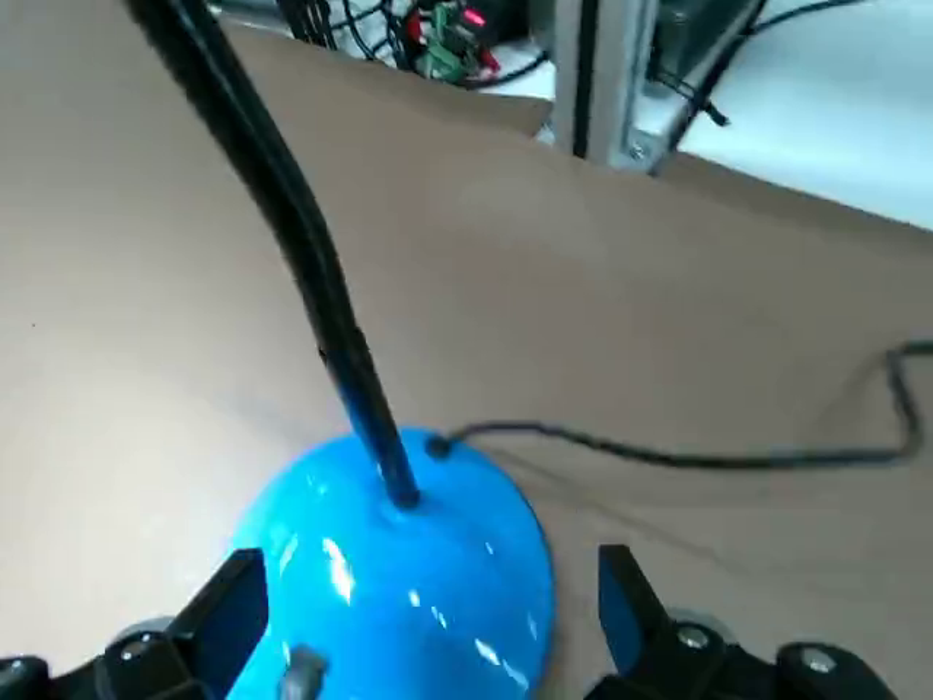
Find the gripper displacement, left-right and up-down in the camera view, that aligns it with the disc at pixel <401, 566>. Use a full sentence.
For the TCP to aim directly at the disc at pixel <401, 566>, the required in-plane correction is 1.8 cm left and 3.6 cm down.

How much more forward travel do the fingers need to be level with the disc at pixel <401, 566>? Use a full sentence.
For the fingertips to be even with the disc at pixel <401, 566>, the arm must advance 6.1 cm.

